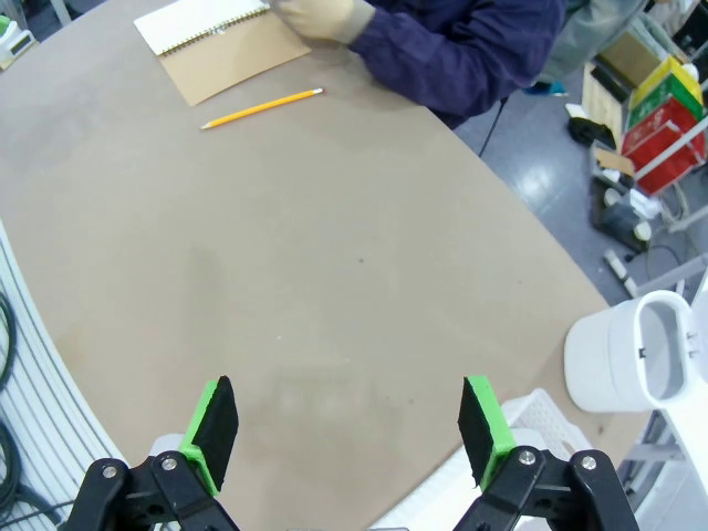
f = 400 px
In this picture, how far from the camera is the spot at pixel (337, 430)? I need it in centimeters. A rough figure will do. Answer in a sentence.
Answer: The distance from the camera to the spot at pixel (337, 430) is 41 centimeters.
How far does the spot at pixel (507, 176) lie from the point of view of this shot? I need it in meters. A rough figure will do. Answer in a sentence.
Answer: The camera sees the spot at pixel (507, 176) at a depth of 1.61 meters.
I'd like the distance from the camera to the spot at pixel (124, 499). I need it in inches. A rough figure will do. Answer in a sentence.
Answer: The distance between the lens and the spot at pixel (124, 499) is 3 inches.
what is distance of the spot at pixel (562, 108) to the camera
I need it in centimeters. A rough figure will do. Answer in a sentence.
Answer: The depth of the spot at pixel (562, 108) is 181 centimeters.
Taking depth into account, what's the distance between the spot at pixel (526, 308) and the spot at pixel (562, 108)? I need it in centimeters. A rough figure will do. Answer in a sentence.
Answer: distance from the spot at pixel (526, 308) to the spot at pixel (562, 108) is roughly 185 centimeters
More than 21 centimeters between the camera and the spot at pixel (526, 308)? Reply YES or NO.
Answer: YES
